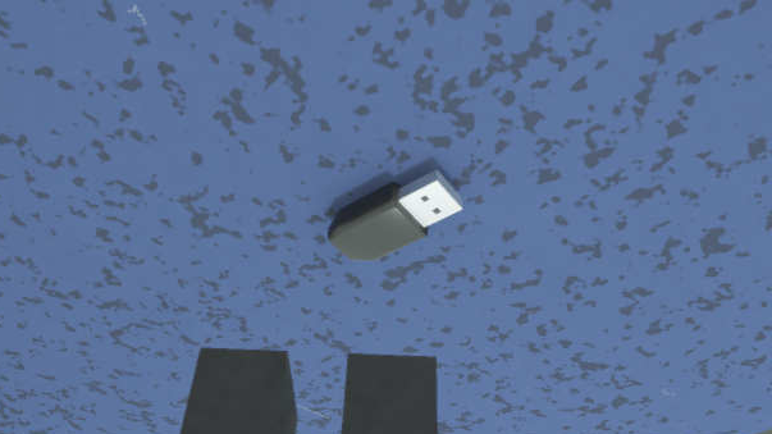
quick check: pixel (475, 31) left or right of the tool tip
To bring the tool in line with pixel (475, 31), nudge it right.
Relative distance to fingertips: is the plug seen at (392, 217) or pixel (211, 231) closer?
In the comparison of the plug seen at (392, 217) and pixel (211, 231), the gripper's nearest is the plug seen at (392, 217).
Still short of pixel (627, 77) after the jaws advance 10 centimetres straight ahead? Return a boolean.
False
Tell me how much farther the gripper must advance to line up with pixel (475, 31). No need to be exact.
The along-axis distance from the fingertips to pixel (475, 31) works out to 8 centimetres.
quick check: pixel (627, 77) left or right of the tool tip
Relative to the gripper, pixel (627, 77) is on the right.
